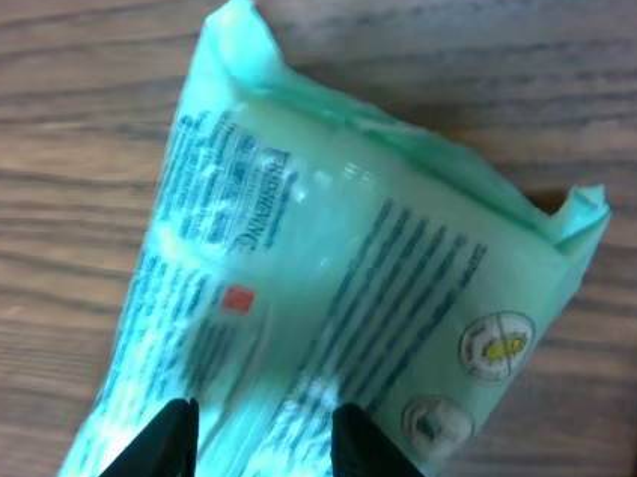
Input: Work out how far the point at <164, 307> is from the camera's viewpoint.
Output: Approximately 9.8 centimeters.
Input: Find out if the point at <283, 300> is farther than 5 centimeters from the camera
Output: Yes.
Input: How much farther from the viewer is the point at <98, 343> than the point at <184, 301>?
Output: Approximately 2.6 centimeters.
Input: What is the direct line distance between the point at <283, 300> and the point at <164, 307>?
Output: Approximately 2.5 centimeters.
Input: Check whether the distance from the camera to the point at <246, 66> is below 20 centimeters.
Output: Yes.
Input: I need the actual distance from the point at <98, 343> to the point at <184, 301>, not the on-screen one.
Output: Approximately 4.3 centimeters.
